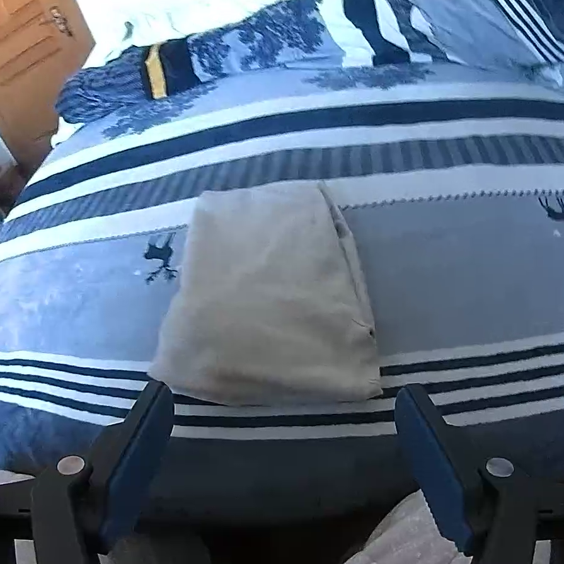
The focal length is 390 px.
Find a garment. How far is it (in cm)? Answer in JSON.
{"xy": [268, 319], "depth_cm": 41.4}
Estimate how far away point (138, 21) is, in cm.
116.0
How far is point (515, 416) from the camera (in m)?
0.300
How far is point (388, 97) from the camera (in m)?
0.728
